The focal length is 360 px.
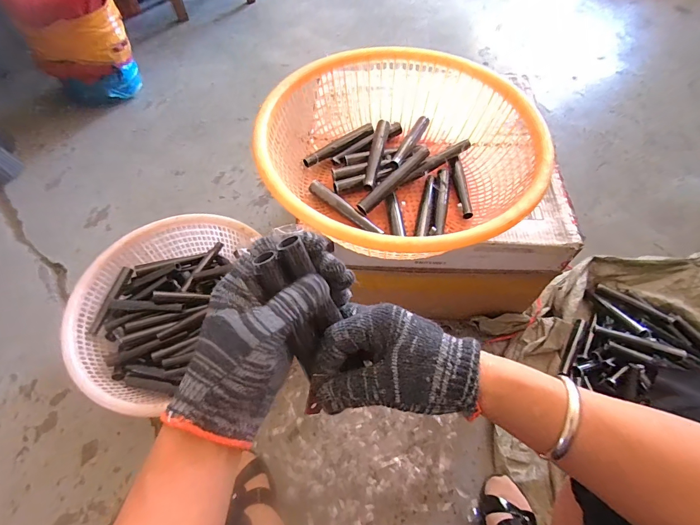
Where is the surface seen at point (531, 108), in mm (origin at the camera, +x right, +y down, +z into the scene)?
(260, -220, 522)

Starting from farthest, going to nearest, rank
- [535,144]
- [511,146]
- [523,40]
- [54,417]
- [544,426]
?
1. [523,40]
2. [54,417]
3. [511,146]
4. [535,144]
5. [544,426]

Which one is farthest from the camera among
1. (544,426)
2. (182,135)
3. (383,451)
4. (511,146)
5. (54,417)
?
(182,135)

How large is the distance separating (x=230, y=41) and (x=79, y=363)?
1.122 m

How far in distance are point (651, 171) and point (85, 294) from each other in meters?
1.474

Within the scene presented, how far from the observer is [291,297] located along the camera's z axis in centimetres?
24.2

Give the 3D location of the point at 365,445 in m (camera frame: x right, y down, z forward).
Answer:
(0.027, 0.319, 0.636)

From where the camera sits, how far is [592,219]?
0.914m

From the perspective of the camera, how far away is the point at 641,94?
115.7 cm

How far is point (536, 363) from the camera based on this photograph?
0.730 meters

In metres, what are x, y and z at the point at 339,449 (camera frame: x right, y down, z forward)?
(-0.019, 0.332, 0.648)

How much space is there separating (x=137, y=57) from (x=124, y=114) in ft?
0.730

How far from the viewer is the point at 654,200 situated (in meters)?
0.979

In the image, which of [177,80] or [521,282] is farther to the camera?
[177,80]

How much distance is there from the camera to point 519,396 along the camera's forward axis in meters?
0.243

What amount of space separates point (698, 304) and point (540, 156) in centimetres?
65.3

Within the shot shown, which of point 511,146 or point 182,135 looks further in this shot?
point 182,135

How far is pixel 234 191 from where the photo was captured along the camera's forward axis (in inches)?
39.68

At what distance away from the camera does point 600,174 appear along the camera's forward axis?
0.972 metres

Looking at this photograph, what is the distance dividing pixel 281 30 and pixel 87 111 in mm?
696

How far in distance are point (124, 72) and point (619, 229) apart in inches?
57.90

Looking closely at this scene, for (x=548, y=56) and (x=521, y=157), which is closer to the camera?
(x=521, y=157)

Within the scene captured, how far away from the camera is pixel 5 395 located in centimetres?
72.1
